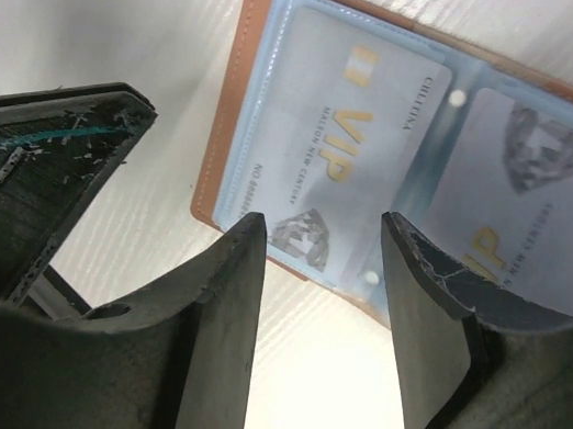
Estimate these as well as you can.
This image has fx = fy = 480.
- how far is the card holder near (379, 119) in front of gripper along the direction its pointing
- 2.5cm
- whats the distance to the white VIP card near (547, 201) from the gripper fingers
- 6.5cm
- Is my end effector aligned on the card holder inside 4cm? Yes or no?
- yes
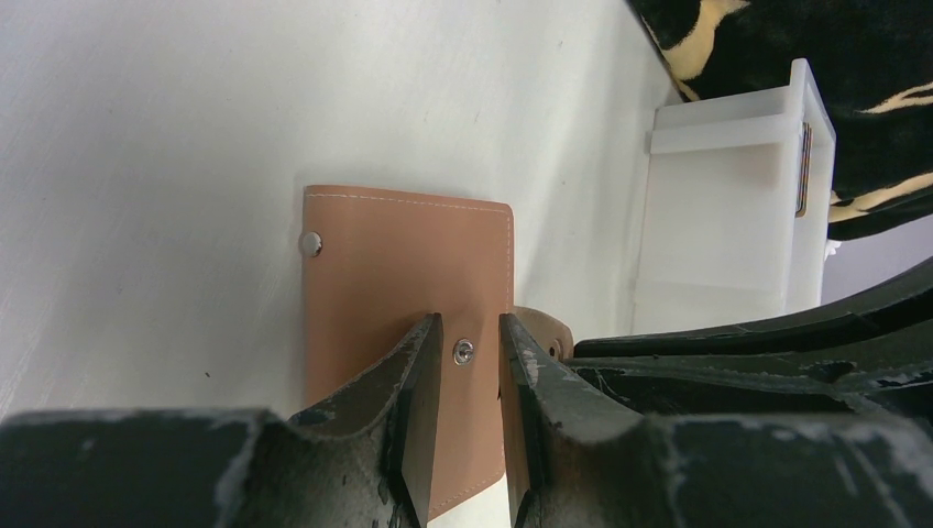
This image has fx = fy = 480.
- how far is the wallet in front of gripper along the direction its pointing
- 1.0cm
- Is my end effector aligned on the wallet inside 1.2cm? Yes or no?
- no
